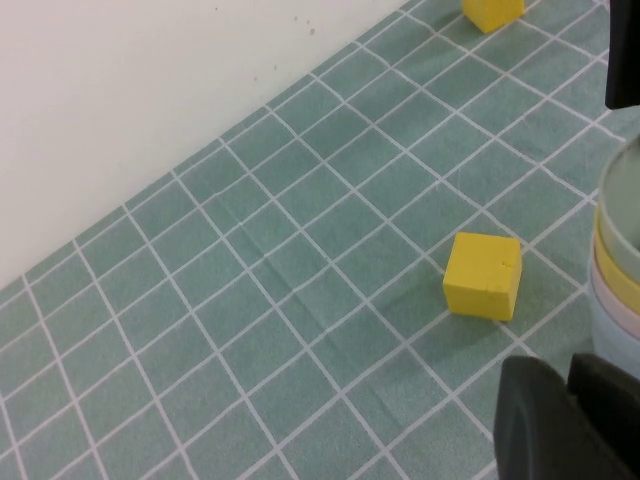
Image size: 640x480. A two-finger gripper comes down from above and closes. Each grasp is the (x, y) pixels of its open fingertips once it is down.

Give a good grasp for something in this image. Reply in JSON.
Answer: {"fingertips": [[437, 278], [538, 295]]}

